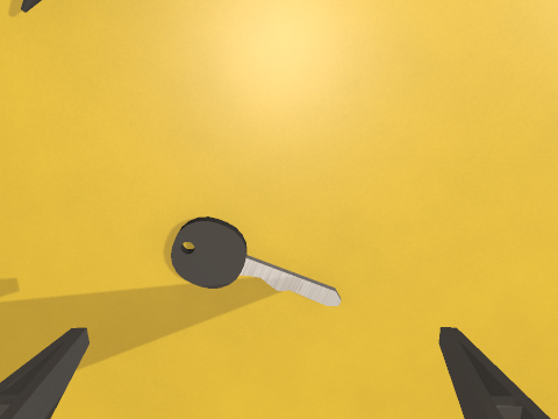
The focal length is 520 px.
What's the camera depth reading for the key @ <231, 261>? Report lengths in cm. Around 15.5 cm
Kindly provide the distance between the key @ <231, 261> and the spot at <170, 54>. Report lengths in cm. Around 6.1 cm
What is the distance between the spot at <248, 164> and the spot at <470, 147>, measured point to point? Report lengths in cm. Around 6.2 cm
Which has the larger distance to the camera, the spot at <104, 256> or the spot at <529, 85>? The spot at <104, 256>
